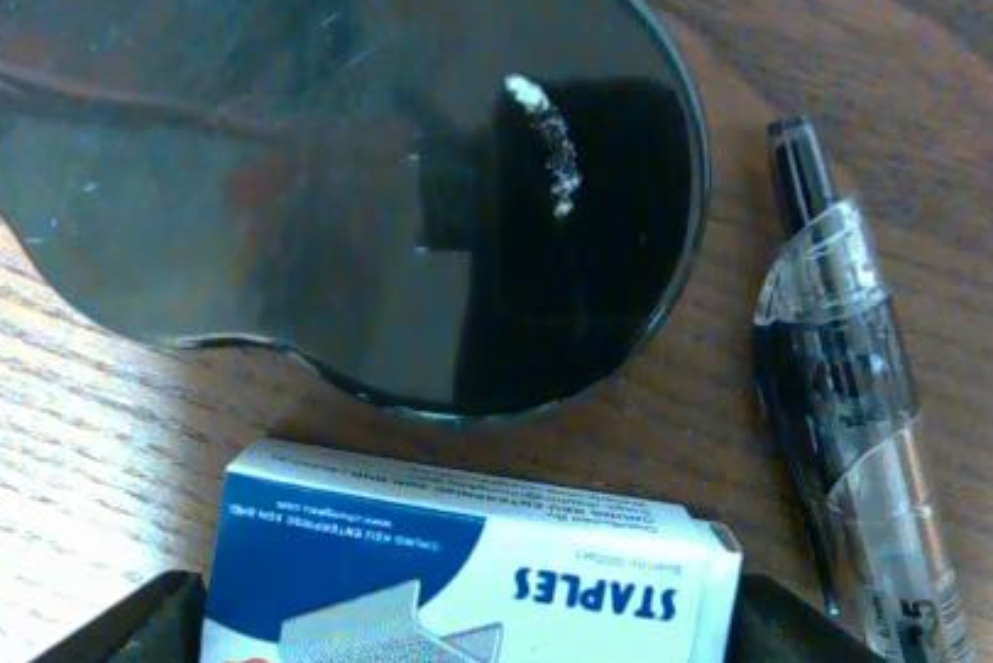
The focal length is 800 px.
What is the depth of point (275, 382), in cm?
9.5
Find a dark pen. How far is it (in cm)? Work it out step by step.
Position in the image: (835, 382)
Opposite edges: (783, 447), (917, 410)
Apparent size = sqrt((917 - 783)^2 + (447 - 410)^2) = 139 px
True size ≈ 1.5 cm
Depth = focal length * true size / apparent size = 800 * 1.5 / 139 = 8.6 cm
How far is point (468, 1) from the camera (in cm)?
6.9
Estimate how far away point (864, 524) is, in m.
0.085
